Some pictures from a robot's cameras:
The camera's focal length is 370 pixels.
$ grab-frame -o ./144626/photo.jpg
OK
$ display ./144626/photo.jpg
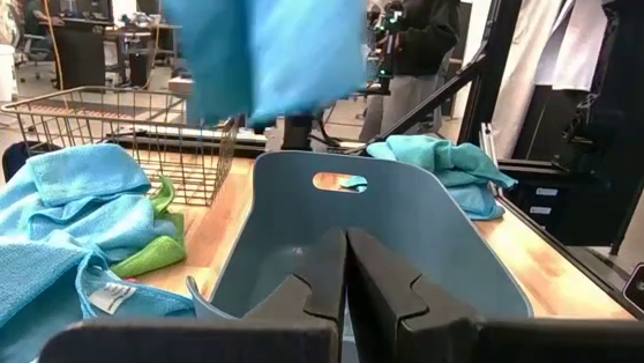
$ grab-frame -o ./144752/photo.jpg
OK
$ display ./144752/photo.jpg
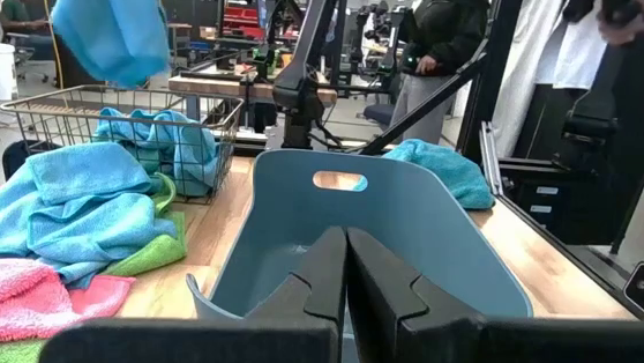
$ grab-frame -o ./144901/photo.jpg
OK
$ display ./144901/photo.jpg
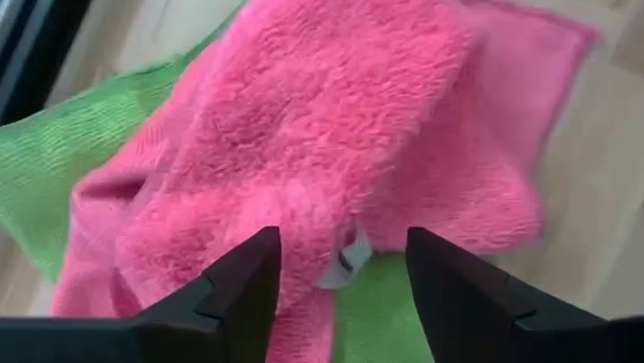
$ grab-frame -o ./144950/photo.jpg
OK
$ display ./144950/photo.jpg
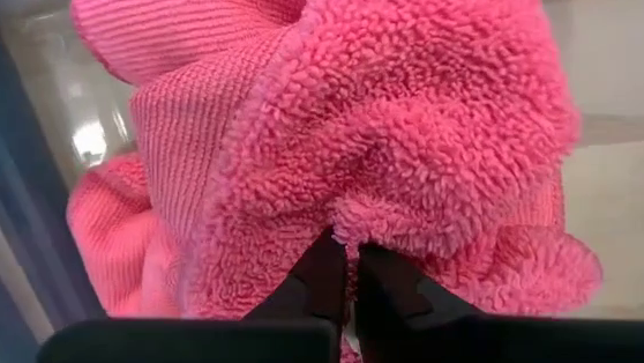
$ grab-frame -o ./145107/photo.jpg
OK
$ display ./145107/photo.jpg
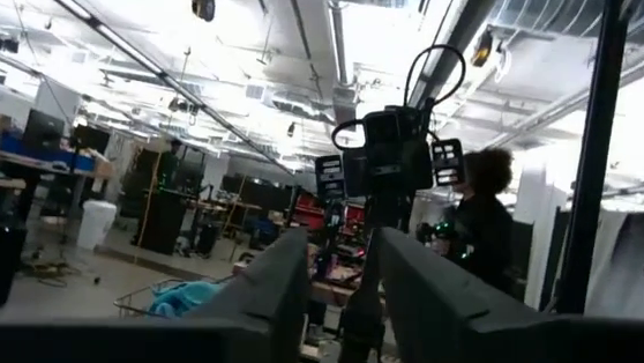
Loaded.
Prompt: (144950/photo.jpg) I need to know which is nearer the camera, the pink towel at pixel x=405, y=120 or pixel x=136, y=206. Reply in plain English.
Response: The pink towel at pixel x=405, y=120, I think.

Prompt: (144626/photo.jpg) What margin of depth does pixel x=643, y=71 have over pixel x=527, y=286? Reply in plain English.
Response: Just about 32.1 centimetres.

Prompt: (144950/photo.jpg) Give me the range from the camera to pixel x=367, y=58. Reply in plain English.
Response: Around 8.3 centimetres.

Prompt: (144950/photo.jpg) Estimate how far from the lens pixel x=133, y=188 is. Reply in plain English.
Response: I'd estimate 13.4 centimetres.

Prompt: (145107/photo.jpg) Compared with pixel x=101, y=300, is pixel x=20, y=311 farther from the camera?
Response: no

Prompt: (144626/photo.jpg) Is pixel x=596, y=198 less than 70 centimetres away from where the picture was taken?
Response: no

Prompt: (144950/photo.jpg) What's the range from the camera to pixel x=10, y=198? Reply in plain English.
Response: I'd say 15.7 centimetres.

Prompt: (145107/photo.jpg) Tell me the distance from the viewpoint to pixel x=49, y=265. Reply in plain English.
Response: I'd estimate 313.0 centimetres.

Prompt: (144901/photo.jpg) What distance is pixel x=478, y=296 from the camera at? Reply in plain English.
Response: The camera is 6.9 centimetres from pixel x=478, y=296.

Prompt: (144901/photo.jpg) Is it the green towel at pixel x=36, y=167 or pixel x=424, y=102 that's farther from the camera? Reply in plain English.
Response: The farther one is the green towel at pixel x=36, y=167.

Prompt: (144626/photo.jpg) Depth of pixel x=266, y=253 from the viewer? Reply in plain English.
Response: Pixel x=266, y=253 sits about 42.2 centimetres away.

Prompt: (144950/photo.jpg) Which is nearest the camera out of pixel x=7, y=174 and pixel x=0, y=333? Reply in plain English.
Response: Looks like pixel x=7, y=174.

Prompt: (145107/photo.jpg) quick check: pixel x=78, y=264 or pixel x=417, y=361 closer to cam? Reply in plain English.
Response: Pixel x=417, y=361 sits closer.

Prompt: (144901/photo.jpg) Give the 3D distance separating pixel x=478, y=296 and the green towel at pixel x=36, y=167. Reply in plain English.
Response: approx 17.4 centimetres

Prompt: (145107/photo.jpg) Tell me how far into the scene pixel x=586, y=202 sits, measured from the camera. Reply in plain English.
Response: That's 68.1 centimetres.

